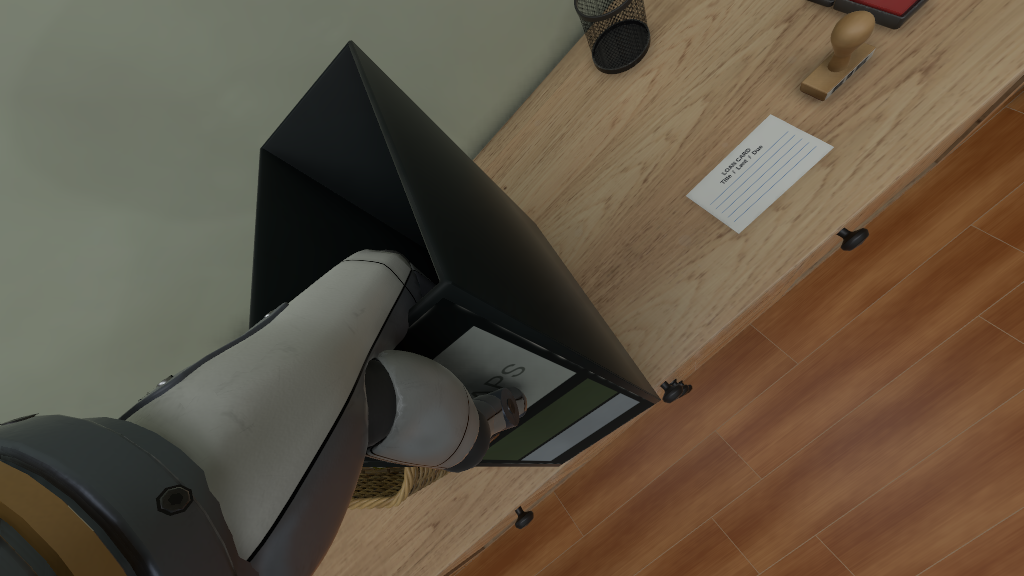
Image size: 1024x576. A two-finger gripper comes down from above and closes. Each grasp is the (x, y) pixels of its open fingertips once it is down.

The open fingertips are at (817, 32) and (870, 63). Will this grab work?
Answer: Yes

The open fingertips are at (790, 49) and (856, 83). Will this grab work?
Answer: No

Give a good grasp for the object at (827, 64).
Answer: [[801, 58], [893, 28]]

